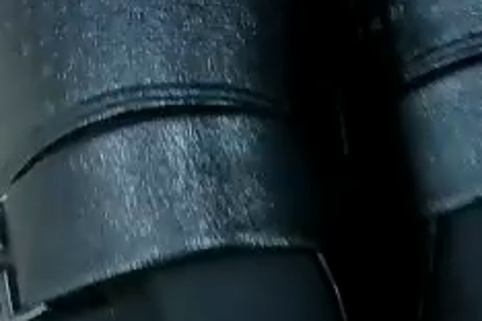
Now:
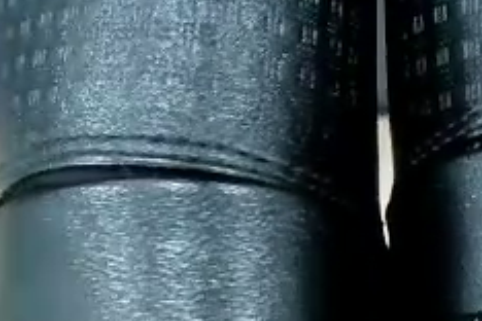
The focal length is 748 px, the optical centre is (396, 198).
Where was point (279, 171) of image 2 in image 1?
moved
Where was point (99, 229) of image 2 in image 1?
moved
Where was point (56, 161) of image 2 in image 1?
moved
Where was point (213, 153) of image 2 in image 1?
moved
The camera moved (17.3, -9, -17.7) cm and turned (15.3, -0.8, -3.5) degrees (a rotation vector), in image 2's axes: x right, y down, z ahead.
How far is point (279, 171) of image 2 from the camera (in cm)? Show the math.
In image 1: it moved, so can't triangulate
Depth ≈ 9.1 cm
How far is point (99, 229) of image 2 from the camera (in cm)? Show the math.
In image 1: it moved, so can't triangulate
Depth ≈ 8.4 cm
